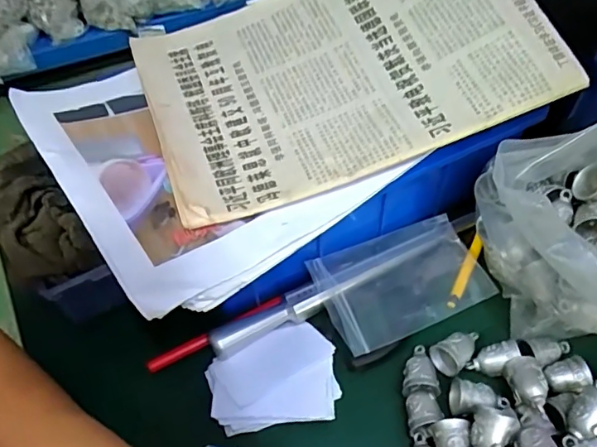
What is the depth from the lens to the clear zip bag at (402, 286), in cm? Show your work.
Opposite edges: (327, 314), (466, 252)
Actual size across the line of sight ~ 11.3 cm
Apparent size = sqrt((466 - 327)**2 + (314 - 252)**2) = 152 px
Focal length ~ 500 px
Distance from the camera = focal length * actual size / apparent size = 500 * 11.3 / 152 = 37.2 cm
